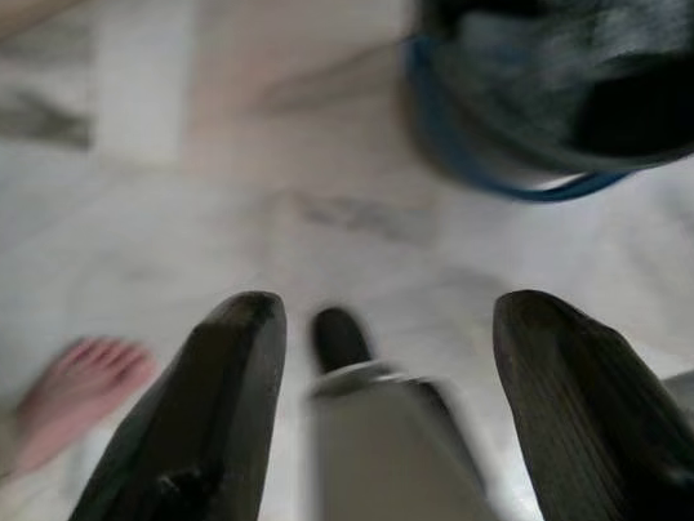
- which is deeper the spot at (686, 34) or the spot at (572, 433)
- The spot at (686, 34), by depth.
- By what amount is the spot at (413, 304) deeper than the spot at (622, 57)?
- Around 0.18m, I think.
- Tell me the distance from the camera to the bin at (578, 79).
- I'd say 0.48m.
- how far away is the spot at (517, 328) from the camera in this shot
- Looks like 0.09m.
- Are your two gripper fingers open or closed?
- Open, with a gap between them.
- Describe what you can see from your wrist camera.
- The view is blurry and looks down at a pale, marbled floor, with two dark gripper fingers in the foreground. Someone's bare foot is at the lower left, and part of a round, dark container with a blue band is at the upper right. A grey object with a dark rounded tip sits between the fingers at the bottom.
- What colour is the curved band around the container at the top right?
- The band is blue.
